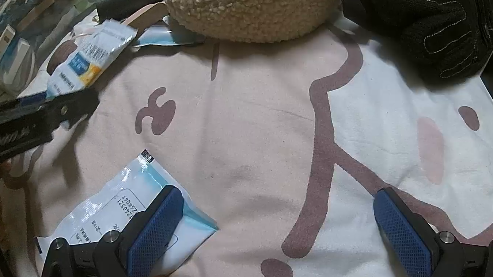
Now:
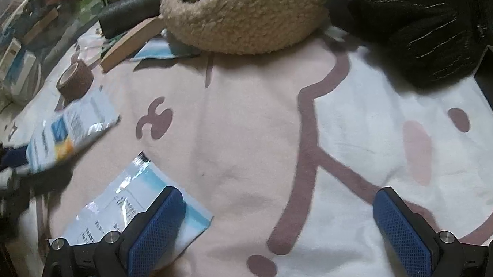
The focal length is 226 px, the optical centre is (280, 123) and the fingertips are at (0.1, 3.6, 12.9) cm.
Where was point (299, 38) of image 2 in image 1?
[310, 28]
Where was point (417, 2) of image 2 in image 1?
out of view
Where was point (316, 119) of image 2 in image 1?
[330, 113]
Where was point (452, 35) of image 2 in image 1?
[463, 33]
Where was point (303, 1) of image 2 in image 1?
out of view
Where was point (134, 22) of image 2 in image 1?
[133, 9]
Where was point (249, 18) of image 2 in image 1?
[261, 4]
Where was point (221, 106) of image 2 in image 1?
[227, 98]
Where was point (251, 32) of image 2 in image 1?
[262, 18]
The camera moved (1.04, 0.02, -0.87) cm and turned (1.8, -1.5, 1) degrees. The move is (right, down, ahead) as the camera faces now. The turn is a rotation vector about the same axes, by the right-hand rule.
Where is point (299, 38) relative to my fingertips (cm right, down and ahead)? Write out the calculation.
Match in image 1: (310, 28)
Lens distortion: too large to triangulate
Estimated depth ~ 17.5 cm
Right of the camera ~ 1.6 cm
Down from the camera ~ -7.0 cm
From the fingertips = (right, down, depth) - fingertips = (1.6, -7.0, 17.5) - (0.1, 3.6, 12.9) = (1.5, -10.6, 4.6) cm
Is that point where the fingertips would close? no
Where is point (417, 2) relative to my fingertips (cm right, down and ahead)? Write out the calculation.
Match in image 1: out of view, so can't triangulate
Estimated depth ~ 13.6 cm
Right of the camera ~ 11.0 cm
Down from the camera ~ -9.7 cm
From the fingertips = (right, down, depth) - fingertips = (11.0, -9.7, 13.6) - (0.1, 3.6, 12.9) = (10.9, -13.3, 0.7) cm
Is that point where the fingertips would close? no
